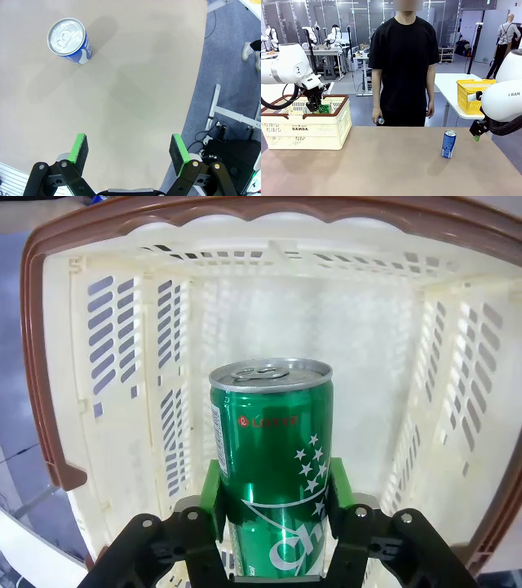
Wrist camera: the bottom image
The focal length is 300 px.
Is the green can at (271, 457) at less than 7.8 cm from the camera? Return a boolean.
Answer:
False
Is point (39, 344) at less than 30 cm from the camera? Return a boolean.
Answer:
True
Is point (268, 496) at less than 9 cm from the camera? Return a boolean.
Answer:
False
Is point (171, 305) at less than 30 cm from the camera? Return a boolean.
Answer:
True
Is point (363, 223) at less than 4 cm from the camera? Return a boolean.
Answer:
False
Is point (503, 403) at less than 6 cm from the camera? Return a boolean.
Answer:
False
